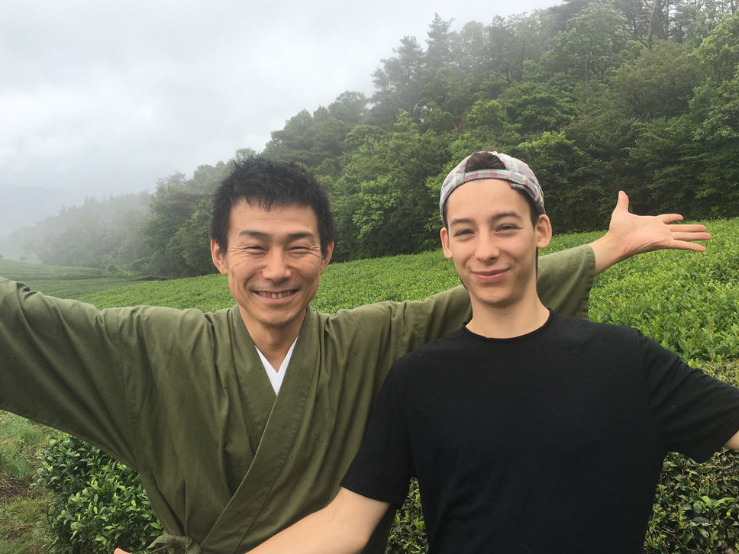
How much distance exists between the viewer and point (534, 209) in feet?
4.90

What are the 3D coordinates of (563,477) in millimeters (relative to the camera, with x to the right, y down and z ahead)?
(490, 506, 1190)

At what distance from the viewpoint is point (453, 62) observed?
42.4 meters

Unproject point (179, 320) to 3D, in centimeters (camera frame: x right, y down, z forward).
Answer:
(-67, 15, 164)

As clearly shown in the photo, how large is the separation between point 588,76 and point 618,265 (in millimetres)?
27538

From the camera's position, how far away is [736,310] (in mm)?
3584

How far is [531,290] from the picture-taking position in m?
1.44

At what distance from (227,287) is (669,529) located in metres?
18.7

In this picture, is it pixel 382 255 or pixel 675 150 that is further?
pixel 382 255

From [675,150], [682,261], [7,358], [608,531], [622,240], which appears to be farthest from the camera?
[675,150]

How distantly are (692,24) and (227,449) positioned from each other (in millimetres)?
39067

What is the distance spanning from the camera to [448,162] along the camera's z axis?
84.5ft

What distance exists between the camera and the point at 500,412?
1.27 metres

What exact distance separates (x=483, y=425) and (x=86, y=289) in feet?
90.5

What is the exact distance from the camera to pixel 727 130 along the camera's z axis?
18477 millimetres

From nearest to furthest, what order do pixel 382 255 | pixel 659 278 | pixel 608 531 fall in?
pixel 608 531 < pixel 659 278 < pixel 382 255

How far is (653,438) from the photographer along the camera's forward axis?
1.22 metres

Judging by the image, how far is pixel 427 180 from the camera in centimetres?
2406

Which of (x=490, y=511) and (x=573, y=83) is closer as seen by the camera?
(x=490, y=511)

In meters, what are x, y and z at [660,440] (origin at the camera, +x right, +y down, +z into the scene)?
(0.77, 0.43, 1.24)

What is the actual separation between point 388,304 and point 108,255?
63.9m

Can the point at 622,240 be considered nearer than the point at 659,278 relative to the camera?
Yes

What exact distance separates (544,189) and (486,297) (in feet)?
75.2
